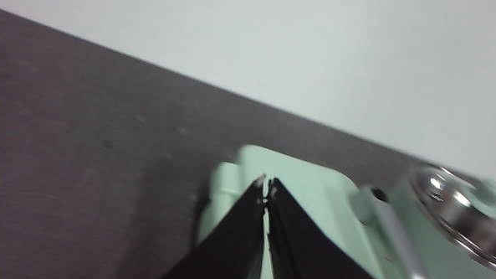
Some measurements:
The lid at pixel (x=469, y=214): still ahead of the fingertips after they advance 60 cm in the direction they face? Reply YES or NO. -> NO
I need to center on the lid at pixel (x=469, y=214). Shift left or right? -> right
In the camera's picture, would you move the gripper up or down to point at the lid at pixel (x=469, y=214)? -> down
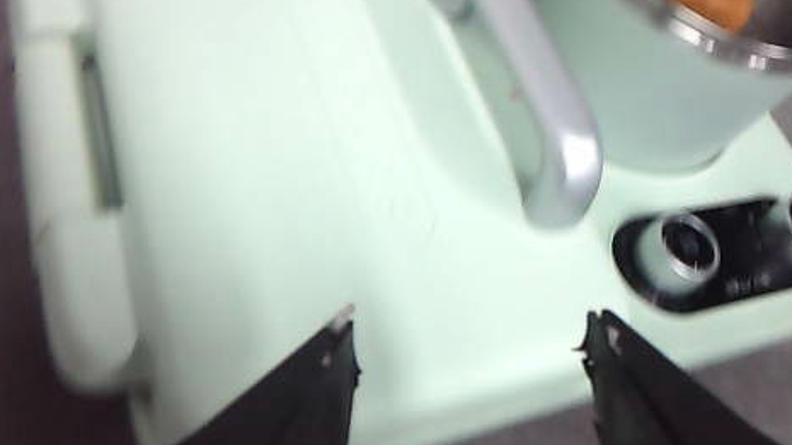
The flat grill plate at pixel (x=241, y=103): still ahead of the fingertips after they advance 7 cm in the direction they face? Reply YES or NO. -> YES
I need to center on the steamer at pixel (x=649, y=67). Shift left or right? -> right
